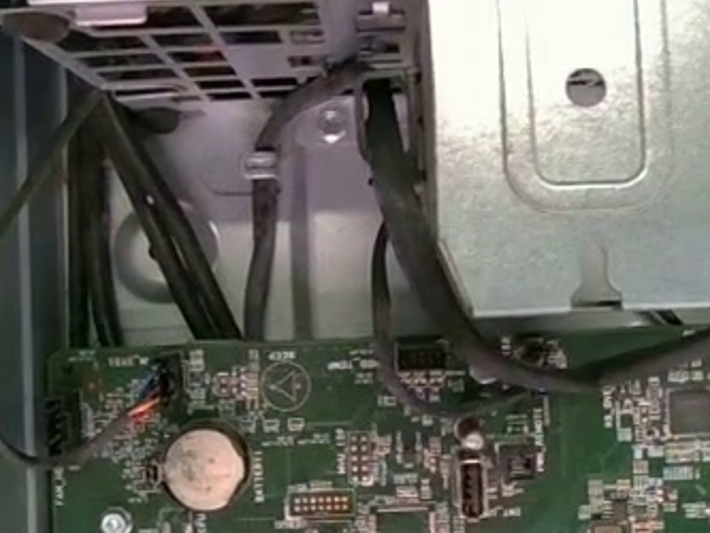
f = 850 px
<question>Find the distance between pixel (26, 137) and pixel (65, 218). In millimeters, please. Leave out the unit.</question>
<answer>29</answer>
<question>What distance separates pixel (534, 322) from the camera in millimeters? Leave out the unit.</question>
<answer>219</answer>
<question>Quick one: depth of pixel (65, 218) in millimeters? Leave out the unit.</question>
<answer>233</answer>
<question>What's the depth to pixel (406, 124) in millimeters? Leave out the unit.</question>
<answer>158</answer>
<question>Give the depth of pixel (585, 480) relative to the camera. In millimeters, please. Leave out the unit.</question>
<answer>216</answer>
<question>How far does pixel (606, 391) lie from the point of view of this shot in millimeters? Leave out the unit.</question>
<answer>216</answer>
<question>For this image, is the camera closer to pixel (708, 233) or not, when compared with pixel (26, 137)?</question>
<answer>Yes</answer>
